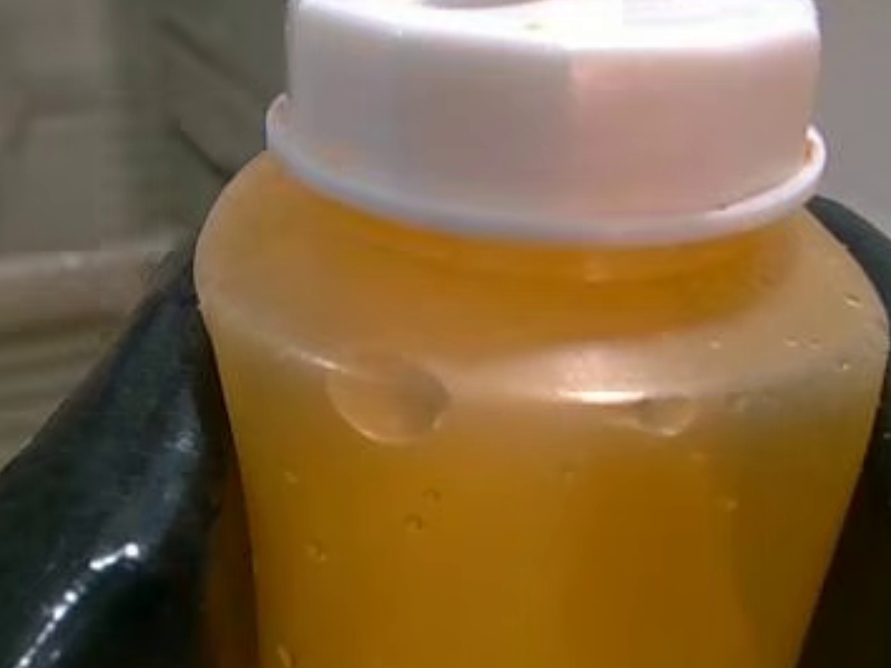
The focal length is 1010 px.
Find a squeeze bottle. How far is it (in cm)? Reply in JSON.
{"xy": [553, 350], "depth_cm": 5.6}
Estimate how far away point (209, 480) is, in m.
0.061
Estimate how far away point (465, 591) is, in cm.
5.9
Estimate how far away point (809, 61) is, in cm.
6.2
